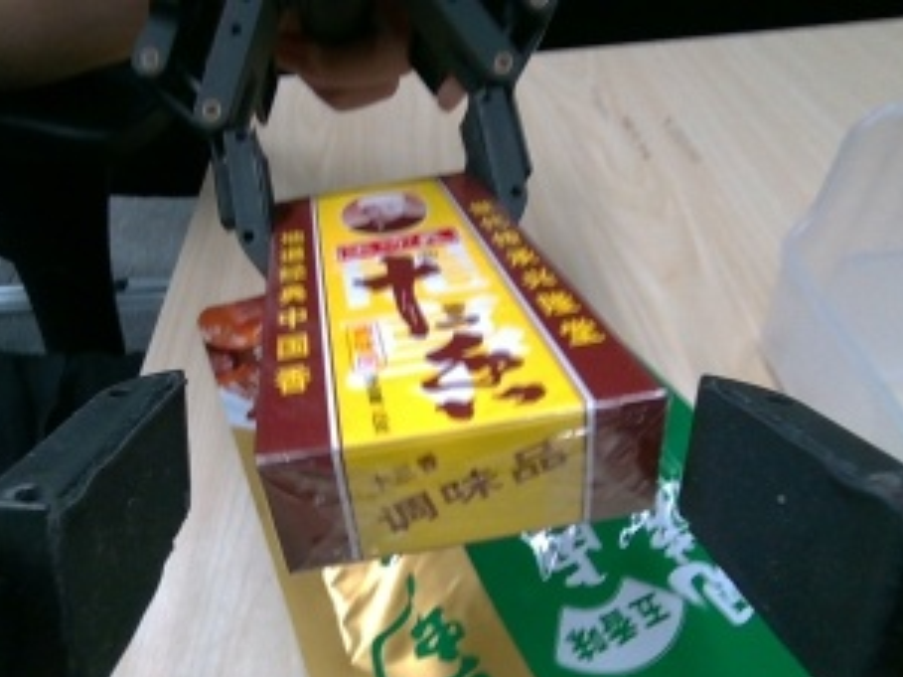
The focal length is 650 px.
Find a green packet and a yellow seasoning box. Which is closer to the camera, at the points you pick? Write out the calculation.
Green packet: at (585, 618), depth ≈ 18.8 cm
Yellow seasoning box: at (463, 410), depth ≈ 10.3 cm
Comparison: 10.3 < 18.8
Closer: yellow seasoning box
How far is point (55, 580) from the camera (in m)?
0.06
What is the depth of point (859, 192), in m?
0.22
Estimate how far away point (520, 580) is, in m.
0.20
